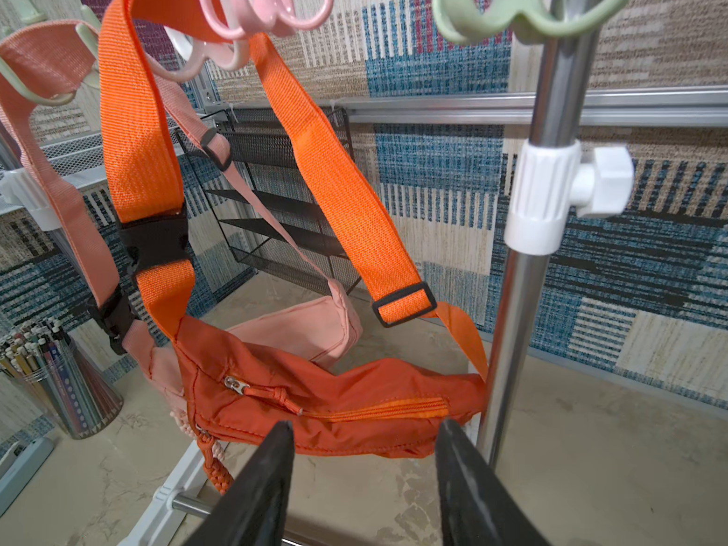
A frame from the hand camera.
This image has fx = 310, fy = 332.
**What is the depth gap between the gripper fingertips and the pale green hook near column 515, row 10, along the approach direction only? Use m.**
Roughly 0.078 metres.

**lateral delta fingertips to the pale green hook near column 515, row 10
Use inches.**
Roughly 2.1 inches to the right for the pale green hook near column 515, row 10.

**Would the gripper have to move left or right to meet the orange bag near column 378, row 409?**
Pretty sure it's right.

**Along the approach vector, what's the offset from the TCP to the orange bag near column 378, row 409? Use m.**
0.139 metres or so.

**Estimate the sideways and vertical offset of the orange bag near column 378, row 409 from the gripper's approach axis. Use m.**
In the end effector's frame, pointing the fingers straight at the orange bag near column 378, row 409 calls for a shift of 0.010 metres to the right and 0.151 metres down.

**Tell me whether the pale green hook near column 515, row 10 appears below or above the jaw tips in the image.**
The pale green hook near column 515, row 10 appears above the jaw tips in the image.

